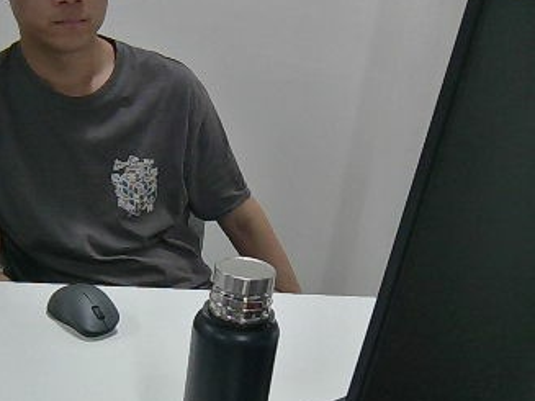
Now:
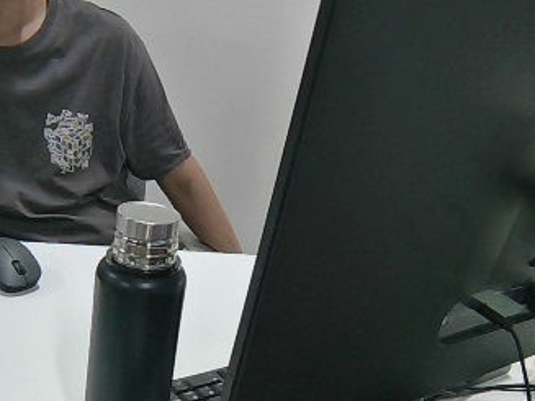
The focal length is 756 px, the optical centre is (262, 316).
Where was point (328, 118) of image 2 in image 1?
[446, 188]
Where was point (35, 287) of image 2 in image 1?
[113, 331]
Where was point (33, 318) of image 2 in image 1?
[115, 362]
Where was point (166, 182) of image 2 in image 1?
[226, 222]
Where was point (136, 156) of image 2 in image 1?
[198, 198]
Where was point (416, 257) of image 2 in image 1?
[518, 313]
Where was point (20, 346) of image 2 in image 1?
[105, 391]
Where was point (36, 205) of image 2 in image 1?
[105, 248]
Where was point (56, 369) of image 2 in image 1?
out of view
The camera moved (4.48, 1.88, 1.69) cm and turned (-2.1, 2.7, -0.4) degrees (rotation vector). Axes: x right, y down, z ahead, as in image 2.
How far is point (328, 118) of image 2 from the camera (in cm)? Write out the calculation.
Match in image 1: (446, 188)
Lens distortion: small
Without the rotation = (446, 188) rotated by (2.1, -2.7, 0.4) degrees = (411, 162)
Disparity in x = 411 - 328 = 83 px
Pixels from centre = 411 - 262 = 149 px
Depth = (focal length × move right - pixels from centre × move ahead) / disparity = (756 × 4.48 - 149 × 1.69) / 83 = (3386.88 - 251.81) / 83 = 3135.07 / 83 = 37.8 cm
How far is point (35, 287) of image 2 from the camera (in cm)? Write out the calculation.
Match in image 1: (113, 331)
Lens distortion: small
Without the rotation = (113, 331) rotated by (2.1, -2.7, 0.4) degrees = (76, 302)
Disparity in x = 76 - 35 = 41 px
Pixels from centre = 76 - 262 = -186 px
Depth = (focal length × move right - pixels from centre × move ahead) / disparity = (756 × 4.48 - (-186) × 1.69) / 41 = (3386.88 - (-314.34)) / 41 = 3701.22 / 41 = 90.3 cm
